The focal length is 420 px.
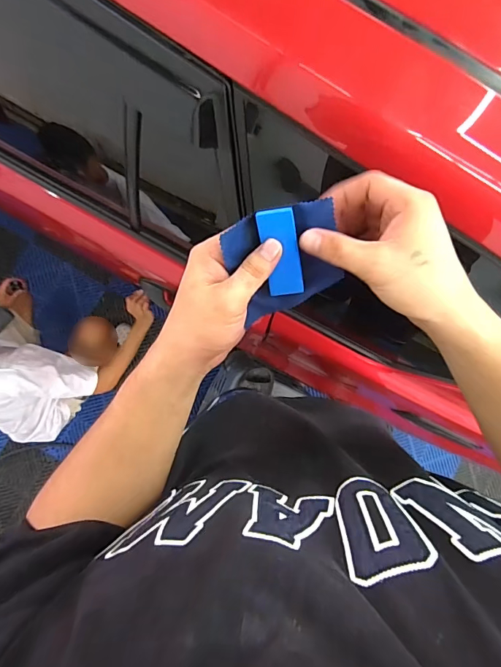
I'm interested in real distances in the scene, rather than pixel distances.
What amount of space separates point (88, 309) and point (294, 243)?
1.993 metres

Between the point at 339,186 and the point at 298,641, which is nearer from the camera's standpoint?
the point at 298,641

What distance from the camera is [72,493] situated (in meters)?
0.349

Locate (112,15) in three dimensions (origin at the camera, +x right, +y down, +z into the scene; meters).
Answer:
(-0.151, -0.354, 0.472)

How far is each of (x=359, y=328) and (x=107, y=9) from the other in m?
0.896

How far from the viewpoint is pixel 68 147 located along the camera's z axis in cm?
122.3

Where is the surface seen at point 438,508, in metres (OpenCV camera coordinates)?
(0.125, 0.115, 0.269)

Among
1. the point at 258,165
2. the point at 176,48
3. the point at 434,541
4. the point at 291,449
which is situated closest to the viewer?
the point at 434,541

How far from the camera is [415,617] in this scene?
0.193 meters

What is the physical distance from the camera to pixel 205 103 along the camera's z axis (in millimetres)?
487

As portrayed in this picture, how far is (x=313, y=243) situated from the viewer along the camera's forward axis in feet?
0.997

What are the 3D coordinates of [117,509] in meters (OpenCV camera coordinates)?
(-0.109, 0.145, 0.360)

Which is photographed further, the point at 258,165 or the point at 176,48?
the point at 258,165

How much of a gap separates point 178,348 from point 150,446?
0.094 meters

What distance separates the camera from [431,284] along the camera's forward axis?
280 millimetres

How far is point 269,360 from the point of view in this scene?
1424 millimetres

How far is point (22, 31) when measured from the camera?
4.540 feet

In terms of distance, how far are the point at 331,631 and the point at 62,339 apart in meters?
2.339

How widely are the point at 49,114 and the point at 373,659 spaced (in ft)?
6.124

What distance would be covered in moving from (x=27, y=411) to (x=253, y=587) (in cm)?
152.6

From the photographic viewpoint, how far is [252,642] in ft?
0.603

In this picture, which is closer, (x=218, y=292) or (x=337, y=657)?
(x=337, y=657)

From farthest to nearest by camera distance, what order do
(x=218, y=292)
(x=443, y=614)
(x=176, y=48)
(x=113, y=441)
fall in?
(x=176, y=48), (x=113, y=441), (x=218, y=292), (x=443, y=614)
